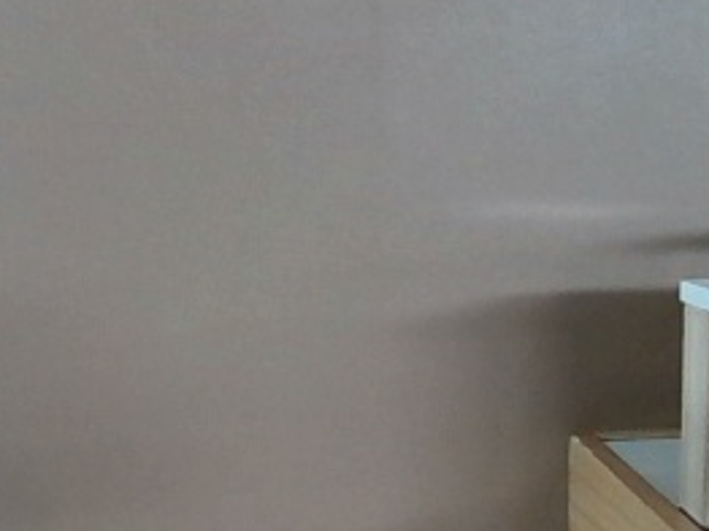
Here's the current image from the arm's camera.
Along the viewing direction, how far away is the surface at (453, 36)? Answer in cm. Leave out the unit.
55.3

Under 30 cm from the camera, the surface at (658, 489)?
nope

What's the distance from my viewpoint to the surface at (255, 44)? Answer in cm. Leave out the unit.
54.1

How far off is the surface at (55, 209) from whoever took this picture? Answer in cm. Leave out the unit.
54.0

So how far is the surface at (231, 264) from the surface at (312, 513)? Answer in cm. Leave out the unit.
14.5

